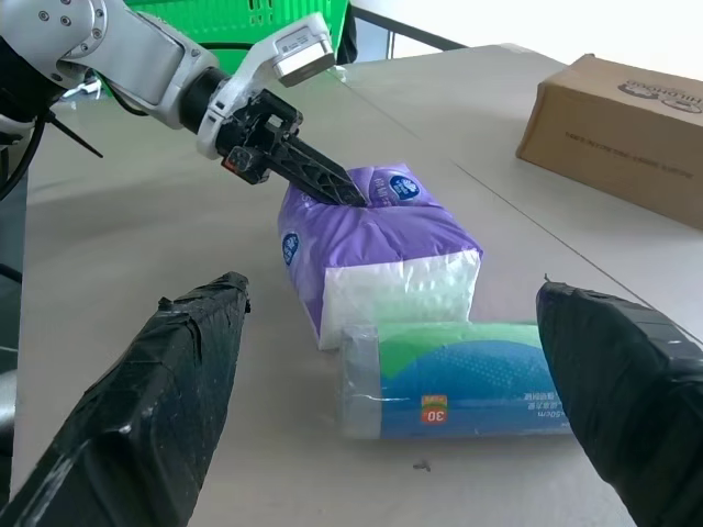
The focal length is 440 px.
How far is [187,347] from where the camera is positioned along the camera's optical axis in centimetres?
6.9

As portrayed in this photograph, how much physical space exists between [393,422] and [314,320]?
0.075 metres

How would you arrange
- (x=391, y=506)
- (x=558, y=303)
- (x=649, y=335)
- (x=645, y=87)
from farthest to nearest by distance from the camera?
(x=645, y=87)
(x=391, y=506)
(x=558, y=303)
(x=649, y=335)

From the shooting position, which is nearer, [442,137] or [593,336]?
[593,336]

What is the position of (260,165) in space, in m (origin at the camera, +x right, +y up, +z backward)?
(-0.055, 0.063, -0.279)

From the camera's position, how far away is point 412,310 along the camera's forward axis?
0.805 ft

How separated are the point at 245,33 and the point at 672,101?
0.521 metres

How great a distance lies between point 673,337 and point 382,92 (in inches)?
23.12

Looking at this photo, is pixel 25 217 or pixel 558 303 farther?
pixel 25 217

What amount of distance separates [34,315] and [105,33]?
0.187 metres

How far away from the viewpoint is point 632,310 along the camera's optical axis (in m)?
0.074

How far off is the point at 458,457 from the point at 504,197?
0.261 meters

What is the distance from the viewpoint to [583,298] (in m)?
0.082

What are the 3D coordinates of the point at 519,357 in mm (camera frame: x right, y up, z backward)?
(81, -44, -202)

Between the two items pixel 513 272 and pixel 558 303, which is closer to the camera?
pixel 558 303

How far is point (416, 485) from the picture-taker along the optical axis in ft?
0.686

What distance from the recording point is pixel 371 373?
201mm

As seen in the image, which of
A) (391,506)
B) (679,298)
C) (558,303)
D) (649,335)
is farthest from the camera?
(679,298)

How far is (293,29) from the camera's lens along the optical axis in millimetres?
259

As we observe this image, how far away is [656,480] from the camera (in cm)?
6.3

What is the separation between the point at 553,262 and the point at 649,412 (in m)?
0.296

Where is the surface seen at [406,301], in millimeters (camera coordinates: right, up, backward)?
(34, -21, -241)

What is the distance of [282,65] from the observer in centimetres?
26.1
